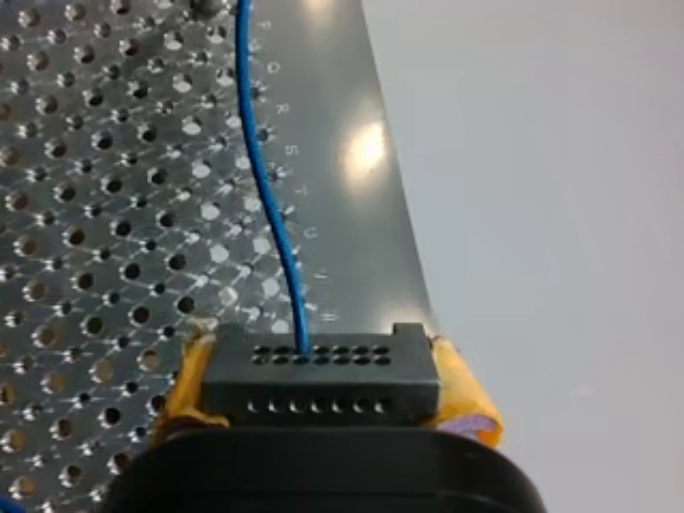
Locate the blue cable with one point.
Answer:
(261, 163)

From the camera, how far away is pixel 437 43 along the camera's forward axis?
32.4cm

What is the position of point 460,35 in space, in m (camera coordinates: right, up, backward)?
(0.059, 0.110, -0.327)

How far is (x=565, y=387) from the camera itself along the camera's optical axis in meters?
0.319

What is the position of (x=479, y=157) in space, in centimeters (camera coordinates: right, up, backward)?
(6.8, 4.9, -32.3)

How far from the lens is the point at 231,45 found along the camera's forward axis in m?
0.301

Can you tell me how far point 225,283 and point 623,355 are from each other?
0.199m

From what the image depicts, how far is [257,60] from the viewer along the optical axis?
30.3cm

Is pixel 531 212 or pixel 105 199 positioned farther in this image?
pixel 531 212

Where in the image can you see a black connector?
(321, 387)

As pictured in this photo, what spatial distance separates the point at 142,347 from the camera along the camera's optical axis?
0.910ft

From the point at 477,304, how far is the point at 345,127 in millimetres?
107

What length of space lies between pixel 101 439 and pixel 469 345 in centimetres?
17.3

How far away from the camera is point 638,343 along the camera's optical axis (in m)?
0.329

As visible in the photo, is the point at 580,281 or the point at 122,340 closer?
the point at 122,340

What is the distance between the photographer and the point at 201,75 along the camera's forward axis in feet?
0.973

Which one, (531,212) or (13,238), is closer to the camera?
(13,238)

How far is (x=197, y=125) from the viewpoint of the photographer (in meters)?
0.297

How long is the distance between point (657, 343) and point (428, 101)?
0.166 m
